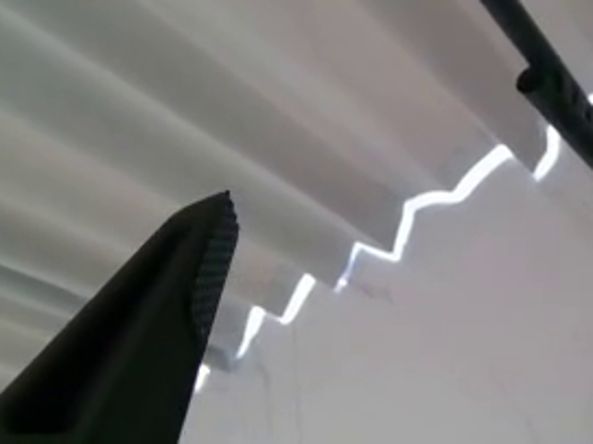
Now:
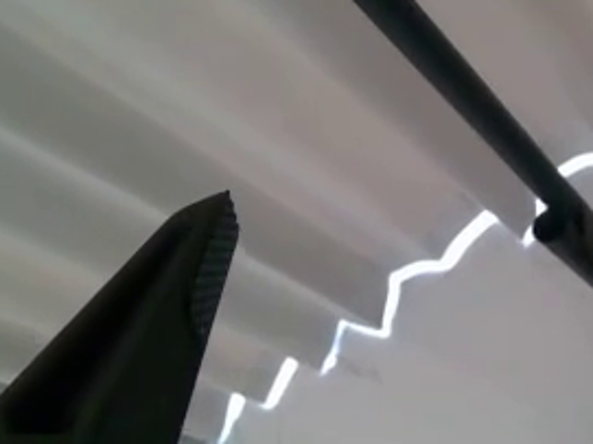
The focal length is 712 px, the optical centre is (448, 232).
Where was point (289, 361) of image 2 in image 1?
[307, 278]
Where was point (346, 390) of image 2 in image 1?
[359, 309]
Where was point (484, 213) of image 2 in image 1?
[498, 147]
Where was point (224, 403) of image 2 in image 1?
[244, 316]
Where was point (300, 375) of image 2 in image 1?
[317, 291]
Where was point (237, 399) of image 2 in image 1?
[256, 311]
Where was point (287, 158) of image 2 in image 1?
[308, 77]
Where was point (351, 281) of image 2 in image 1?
[365, 204]
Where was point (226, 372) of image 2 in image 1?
[245, 286]
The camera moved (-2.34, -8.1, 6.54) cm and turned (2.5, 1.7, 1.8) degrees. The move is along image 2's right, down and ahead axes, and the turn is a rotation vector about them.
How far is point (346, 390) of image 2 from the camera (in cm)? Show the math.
Same point in image 1: (359, 309)
Lens distortion: small
With the camera's turn undone = (359, 309) rotated by (-2.5, -1.7, -1.8) degrees = (340, 344)
Disparity in y = 344 − 390 = -46 px
Pixels from centre = 344 − 232 = 112 px
Depth = (focal length × move down − pixels from centre × move ahead) / disparity = (712 × (-8.1) − 112 × 6.54) / (-46) = (-5767.2 − 732.48) / (-46) = -6499.68 / (-46) = 141.3 cm
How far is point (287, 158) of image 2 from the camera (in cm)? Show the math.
Same point in image 1: (308, 77)
Lens distortion: small
With the camera's turn undone = (308, 77) rotated by (-2.5, -1.7, -1.8) degrees = (283, 113)
Disparity in y = 113 − 158 = -45 px
Pixels from centre = 113 − 232 = -119 px
Depth = (focal length × move down − pixels from centre × move ahead) / disparity = (712 × (-8.1) − (-119) × 6.54) / (-45) = (-5767.2 − (-778.26)) / (-45) = -4988.94 / (-45) = 110.9 cm
